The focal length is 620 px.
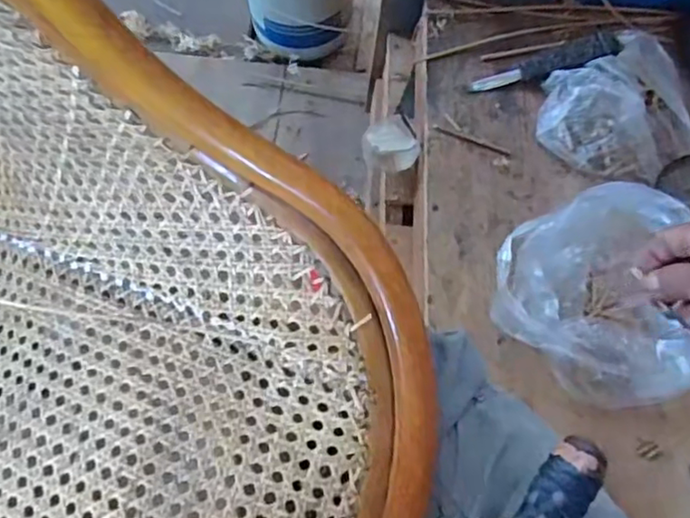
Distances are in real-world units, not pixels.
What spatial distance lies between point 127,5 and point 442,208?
0.688 m

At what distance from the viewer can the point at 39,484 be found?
0.406 meters

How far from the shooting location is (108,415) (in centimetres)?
40.8

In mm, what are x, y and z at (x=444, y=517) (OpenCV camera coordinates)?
(56, 143, 362)

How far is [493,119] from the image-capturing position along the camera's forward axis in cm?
56.3

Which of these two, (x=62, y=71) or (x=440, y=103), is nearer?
(x=62, y=71)

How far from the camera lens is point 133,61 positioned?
0.989 ft

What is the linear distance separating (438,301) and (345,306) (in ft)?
0.506

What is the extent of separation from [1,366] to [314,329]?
23.1 cm

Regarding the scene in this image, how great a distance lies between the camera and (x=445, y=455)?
0.377 m

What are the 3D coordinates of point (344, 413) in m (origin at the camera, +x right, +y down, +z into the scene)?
(0.000, 0.089, 0.372)

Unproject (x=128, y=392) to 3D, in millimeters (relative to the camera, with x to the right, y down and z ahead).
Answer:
(-139, 84, 409)

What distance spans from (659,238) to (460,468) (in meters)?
0.215

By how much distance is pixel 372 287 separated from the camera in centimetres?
37.1

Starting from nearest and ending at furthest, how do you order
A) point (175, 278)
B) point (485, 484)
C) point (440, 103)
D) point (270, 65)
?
point (485, 484), point (175, 278), point (440, 103), point (270, 65)

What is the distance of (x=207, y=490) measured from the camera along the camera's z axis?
0.380m

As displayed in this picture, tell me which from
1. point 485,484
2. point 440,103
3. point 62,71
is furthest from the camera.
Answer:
point 440,103

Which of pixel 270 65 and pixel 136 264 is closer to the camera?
pixel 136 264

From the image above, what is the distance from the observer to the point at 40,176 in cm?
41.3

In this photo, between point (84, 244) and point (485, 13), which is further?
point (485, 13)

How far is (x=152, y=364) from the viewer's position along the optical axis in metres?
0.408

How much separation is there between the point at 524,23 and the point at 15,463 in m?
0.578

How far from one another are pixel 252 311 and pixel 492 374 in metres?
0.210
